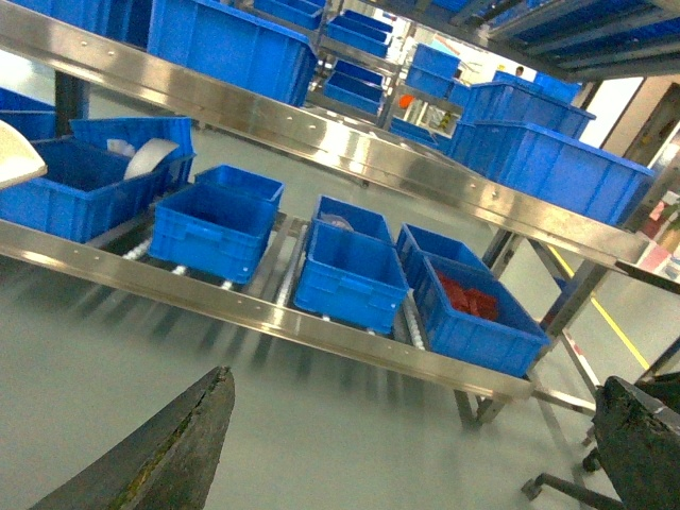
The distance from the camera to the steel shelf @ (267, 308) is 4.2 feet.
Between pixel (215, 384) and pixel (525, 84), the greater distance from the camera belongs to pixel (525, 84).
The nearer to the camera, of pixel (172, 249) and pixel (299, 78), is pixel (299, 78).
